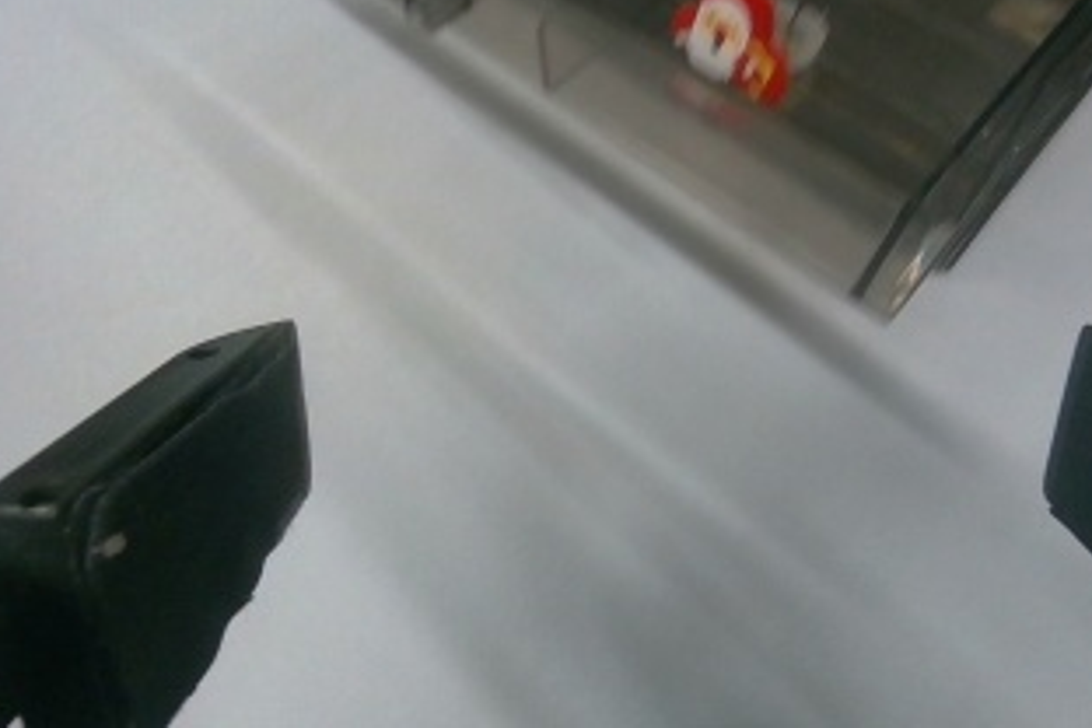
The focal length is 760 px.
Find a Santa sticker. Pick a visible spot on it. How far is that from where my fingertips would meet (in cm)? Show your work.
Where the fingertips would meet: at (657, 352), depth ~ 11.2 cm
Santa sticker: at (750, 36), depth ~ 13.3 cm
Forward = object depth - fingertip depth = 13.3 - 11.2 = 2.1 cm
Right of the fingertips ~ 1.8 cm
Down from the fingertips ~ -5.4 cm
Straight-line distance = sqrt(forward**2 + right**2 + down**2) = sqrt(2.1**2 + 1.8**2 + (-5.4)**2) = 6.1 cm
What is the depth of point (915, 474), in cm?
18.5
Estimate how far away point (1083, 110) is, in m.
0.24
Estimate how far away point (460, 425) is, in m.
0.19
